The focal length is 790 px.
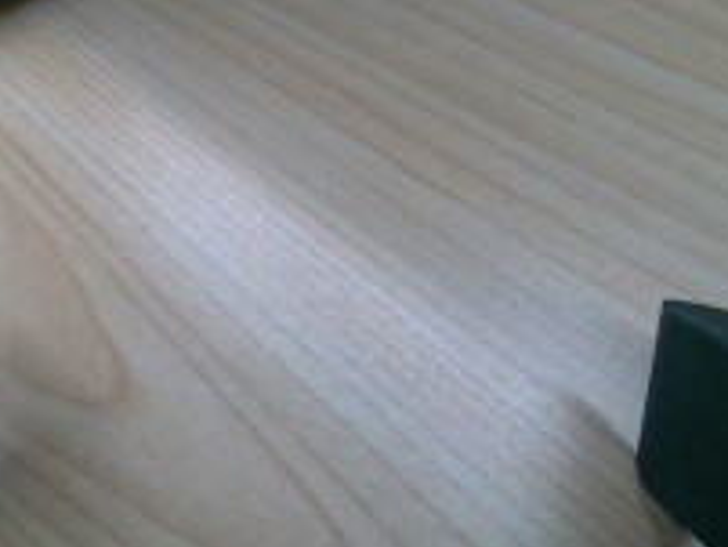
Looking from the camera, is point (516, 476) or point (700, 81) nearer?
point (516, 476)

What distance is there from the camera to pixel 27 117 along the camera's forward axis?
0.127 meters

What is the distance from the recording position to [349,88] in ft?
0.456

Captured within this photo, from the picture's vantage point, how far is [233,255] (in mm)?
119

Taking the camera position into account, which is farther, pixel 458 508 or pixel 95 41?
pixel 95 41

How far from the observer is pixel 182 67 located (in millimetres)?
137

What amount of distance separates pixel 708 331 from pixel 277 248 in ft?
0.199

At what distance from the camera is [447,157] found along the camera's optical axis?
134 millimetres

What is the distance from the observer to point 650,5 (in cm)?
15.9

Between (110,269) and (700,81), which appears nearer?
(110,269)

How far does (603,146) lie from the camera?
0.140m

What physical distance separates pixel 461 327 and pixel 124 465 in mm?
52

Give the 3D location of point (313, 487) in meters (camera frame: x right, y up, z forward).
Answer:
(-0.007, -0.028, 0.104)

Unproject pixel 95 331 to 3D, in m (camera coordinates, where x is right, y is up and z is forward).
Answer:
(-0.039, -0.008, 0.110)

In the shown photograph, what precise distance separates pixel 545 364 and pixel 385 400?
0.079 ft

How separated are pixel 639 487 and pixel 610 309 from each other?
2.7cm

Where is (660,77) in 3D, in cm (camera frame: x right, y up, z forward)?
(5.2, 3.5, 14.9)

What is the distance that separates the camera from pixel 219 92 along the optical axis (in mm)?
135

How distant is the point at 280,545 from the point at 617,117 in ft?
0.303

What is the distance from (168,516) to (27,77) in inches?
3.16

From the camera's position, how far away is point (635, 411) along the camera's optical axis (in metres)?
0.117
